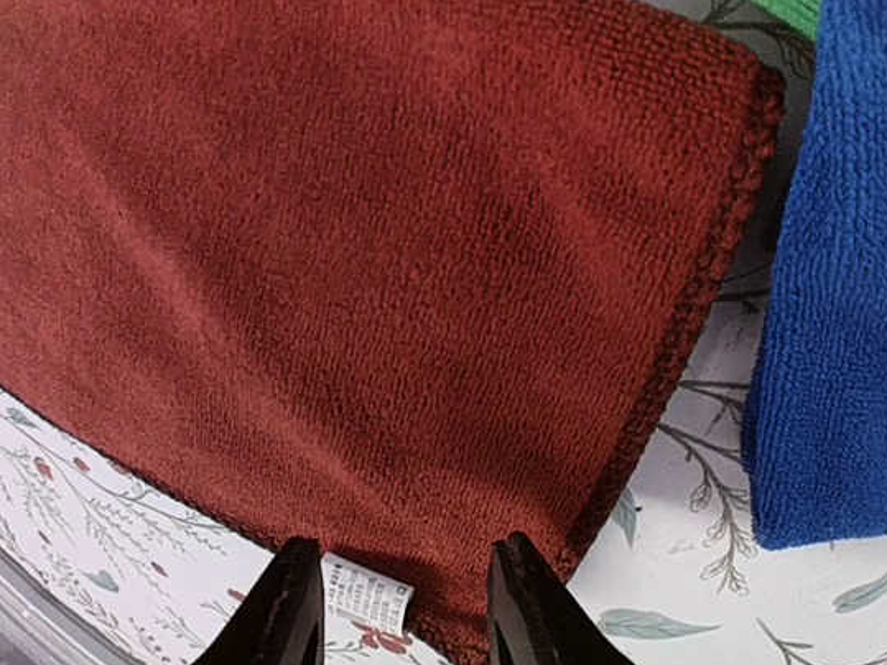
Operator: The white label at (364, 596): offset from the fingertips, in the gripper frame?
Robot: 0.009 meters to the left, 0.033 meters down, 0.012 meters forward
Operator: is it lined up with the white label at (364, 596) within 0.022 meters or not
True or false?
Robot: false
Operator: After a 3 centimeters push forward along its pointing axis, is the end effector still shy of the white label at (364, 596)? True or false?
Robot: false
